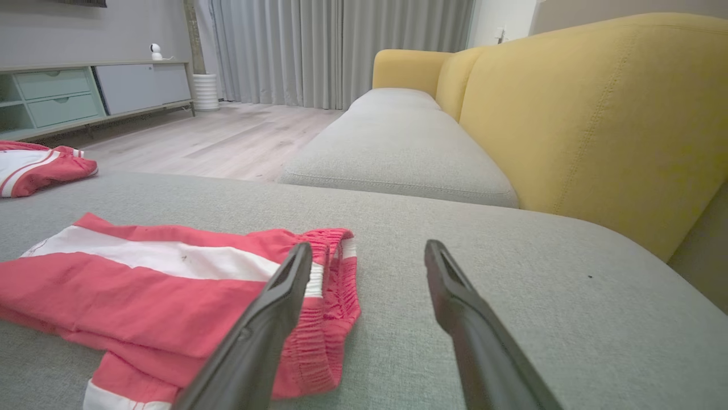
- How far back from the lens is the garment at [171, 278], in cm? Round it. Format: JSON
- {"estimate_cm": 19}
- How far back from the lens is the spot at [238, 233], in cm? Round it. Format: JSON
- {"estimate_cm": 30}
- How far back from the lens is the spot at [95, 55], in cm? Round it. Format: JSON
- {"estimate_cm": 205}
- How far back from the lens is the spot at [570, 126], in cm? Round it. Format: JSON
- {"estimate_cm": 51}
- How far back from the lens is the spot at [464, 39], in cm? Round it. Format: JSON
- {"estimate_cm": 312}
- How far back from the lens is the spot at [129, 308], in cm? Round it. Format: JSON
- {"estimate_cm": 18}
